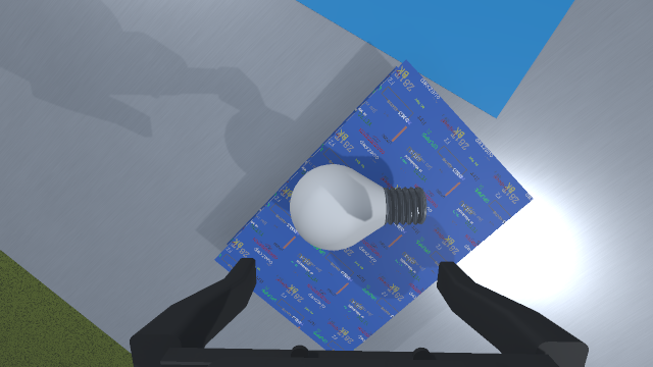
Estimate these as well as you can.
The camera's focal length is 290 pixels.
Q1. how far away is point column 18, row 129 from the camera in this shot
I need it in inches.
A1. Looks like 10 inches.

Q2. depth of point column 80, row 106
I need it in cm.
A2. Close to 24 centimetres.

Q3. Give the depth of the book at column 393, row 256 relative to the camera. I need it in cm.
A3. Roughly 23 centimetres.

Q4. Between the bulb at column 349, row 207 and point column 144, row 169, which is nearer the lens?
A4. The bulb at column 349, row 207 is the nearer one.

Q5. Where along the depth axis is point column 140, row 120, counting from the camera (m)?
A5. 0.24 metres or so.

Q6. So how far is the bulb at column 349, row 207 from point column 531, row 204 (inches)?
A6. 7 inches

